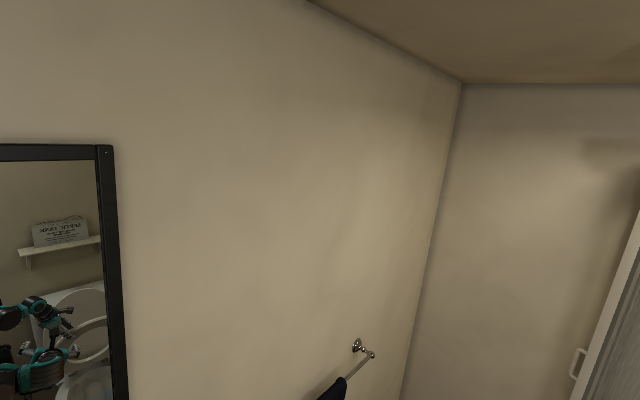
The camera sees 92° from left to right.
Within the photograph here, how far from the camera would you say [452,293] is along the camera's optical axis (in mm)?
1670

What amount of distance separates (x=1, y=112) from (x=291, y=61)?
49.0 centimetres

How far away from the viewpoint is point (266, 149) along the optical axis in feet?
2.26

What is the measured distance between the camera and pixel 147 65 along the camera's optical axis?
1.558 ft

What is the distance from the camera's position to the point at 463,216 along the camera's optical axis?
158.5 centimetres

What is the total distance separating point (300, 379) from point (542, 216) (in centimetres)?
122.1

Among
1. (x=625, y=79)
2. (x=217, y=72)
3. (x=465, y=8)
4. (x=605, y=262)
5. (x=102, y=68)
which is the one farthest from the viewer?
(x=605, y=262)

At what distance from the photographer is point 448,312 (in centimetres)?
169.8

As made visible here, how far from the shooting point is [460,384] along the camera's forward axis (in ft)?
5.59

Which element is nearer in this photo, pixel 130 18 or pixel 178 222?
pixel 130 18

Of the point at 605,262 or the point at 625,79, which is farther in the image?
the point at 605,262

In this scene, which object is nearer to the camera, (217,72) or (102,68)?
(102,68)

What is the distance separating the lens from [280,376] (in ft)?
3.07

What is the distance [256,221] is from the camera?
0.72 metres

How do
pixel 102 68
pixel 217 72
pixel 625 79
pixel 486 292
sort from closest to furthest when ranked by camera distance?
pixel 102 68 → pixel 217 72 → pixel 625 79 → pixel 486 292

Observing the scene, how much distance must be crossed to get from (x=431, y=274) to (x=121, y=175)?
162.8 cm

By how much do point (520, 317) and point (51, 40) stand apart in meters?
1.85

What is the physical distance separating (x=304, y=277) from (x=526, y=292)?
116.1 cm

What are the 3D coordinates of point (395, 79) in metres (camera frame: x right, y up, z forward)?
(0.252, 0.403, 1.033)

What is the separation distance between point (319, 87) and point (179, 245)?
1.602ft

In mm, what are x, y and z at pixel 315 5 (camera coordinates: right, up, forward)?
(-10, 439, 698)

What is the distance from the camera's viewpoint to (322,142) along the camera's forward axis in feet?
2.71

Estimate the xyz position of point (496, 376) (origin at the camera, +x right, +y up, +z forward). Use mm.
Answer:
(900, -900, 1575)
